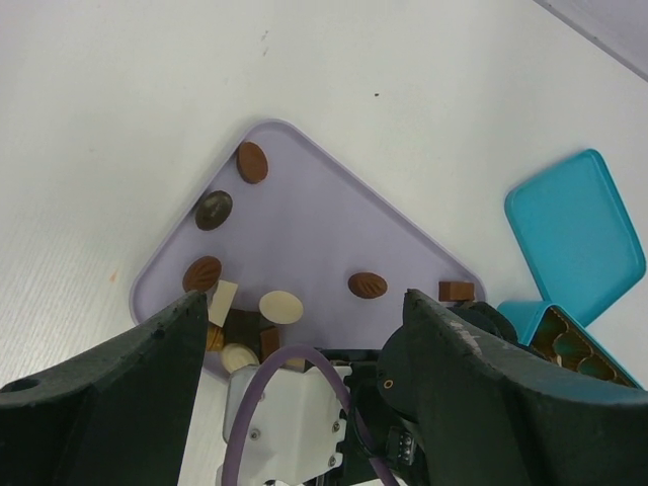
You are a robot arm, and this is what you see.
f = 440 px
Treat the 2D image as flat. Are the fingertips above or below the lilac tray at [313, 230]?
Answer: In the 2D image, the fingertips are below the lilac tray at [313, 230].
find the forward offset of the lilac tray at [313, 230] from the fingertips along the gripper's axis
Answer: 18.9 cm in the pointing direction.
